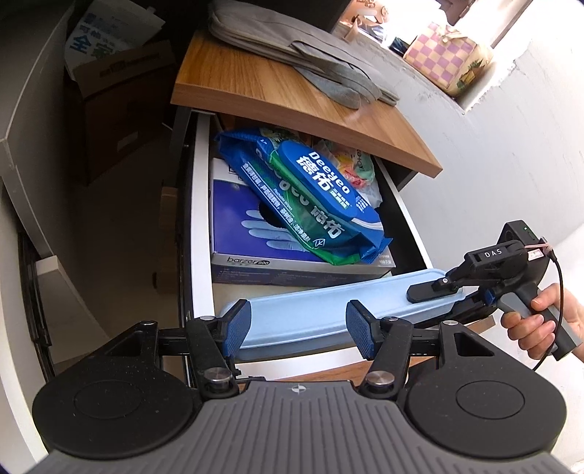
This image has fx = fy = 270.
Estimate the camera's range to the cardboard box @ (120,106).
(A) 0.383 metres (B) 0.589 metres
B
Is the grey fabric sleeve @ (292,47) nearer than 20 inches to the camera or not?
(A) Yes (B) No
A
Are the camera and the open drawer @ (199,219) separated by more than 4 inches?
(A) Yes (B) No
A
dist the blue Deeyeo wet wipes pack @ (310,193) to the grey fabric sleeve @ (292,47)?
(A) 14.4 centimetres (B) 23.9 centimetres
B
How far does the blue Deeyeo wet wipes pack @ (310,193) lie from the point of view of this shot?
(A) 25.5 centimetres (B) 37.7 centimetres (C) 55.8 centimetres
A
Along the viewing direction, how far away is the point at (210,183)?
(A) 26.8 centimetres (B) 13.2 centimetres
A
